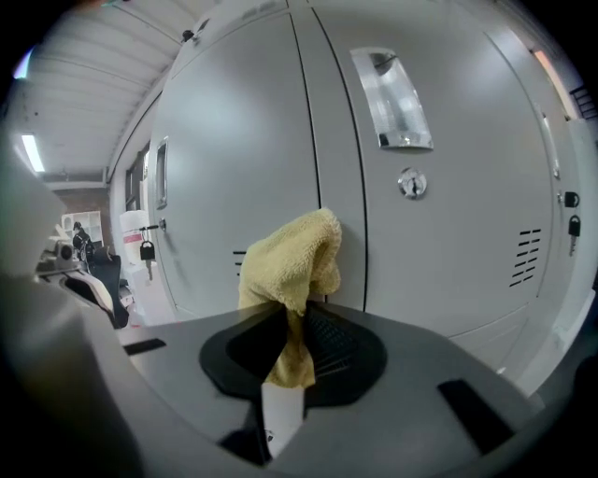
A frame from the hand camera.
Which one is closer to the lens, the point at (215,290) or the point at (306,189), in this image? The point at (306,189)
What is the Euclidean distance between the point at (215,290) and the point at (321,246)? 5.3 inches
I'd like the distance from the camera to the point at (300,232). 3.9 inches
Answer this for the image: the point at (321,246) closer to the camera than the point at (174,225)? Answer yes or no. Yes
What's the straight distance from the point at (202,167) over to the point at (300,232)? 4.9 inches
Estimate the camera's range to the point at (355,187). 3.4 inches
